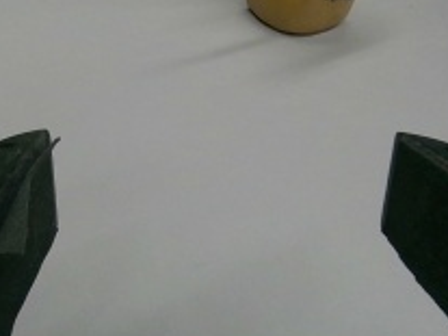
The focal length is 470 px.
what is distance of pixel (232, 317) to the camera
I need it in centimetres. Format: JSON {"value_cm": 18.2}
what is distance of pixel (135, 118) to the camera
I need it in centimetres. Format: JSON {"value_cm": 25.4}
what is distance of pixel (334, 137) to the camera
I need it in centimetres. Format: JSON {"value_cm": 27.5}
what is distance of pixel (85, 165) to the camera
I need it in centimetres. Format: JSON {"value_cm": 22.3}
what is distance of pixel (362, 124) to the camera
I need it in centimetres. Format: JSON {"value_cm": 28.7}
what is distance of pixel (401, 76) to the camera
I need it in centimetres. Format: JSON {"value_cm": 33.7}
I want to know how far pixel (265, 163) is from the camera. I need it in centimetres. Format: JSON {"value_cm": 24.8}
